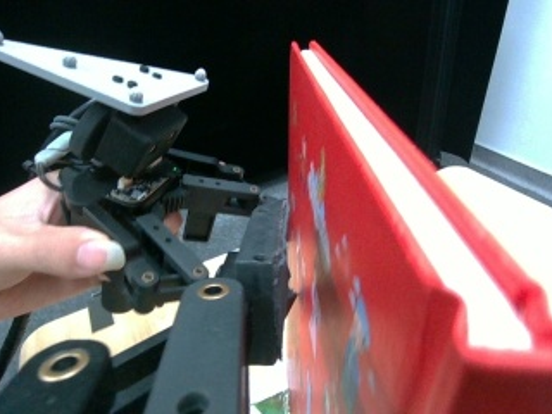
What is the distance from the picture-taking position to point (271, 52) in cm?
126.9

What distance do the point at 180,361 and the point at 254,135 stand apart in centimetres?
138.5

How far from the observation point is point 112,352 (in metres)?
0.354

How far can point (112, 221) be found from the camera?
0.592ft

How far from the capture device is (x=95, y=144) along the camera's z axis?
7.25 inches

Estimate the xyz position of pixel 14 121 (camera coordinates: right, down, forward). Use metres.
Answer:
(-0.687, -0.226, 1.033)

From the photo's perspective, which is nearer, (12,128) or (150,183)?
(150,183)

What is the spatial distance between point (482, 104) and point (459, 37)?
0.259 meters

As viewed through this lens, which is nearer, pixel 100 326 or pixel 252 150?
pixel 100 326

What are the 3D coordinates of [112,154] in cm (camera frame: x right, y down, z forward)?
(-7.8, -2.5, 18.6)

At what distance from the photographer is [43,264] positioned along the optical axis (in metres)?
0.181

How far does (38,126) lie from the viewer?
1.064 m

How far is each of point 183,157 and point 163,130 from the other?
0.041 meters

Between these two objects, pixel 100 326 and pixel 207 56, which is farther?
pixel 207 56

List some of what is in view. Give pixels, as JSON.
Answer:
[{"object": "book", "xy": [404, 285]}]

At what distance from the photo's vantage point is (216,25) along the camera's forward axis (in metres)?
1.141

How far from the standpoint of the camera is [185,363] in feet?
0.215

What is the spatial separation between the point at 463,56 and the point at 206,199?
1.423m
